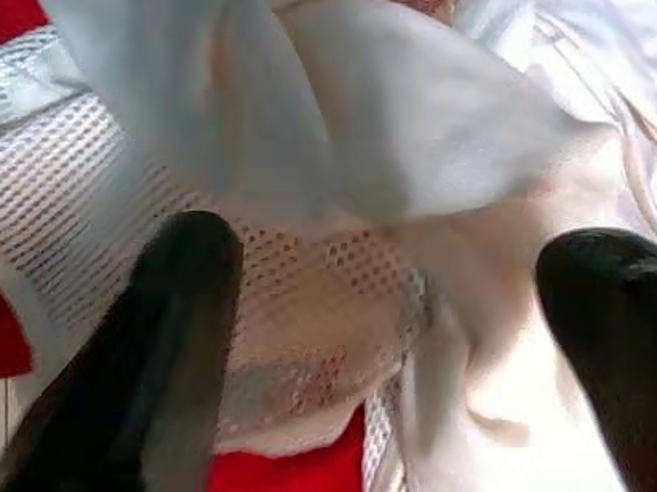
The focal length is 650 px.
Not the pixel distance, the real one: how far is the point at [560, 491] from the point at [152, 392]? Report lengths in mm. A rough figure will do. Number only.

98

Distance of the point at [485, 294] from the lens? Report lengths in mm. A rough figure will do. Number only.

117

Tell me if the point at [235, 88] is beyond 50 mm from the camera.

Yes

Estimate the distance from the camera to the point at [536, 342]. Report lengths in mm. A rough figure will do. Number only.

115

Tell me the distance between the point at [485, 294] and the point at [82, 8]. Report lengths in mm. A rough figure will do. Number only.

102

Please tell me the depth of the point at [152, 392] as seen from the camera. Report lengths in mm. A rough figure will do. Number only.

66

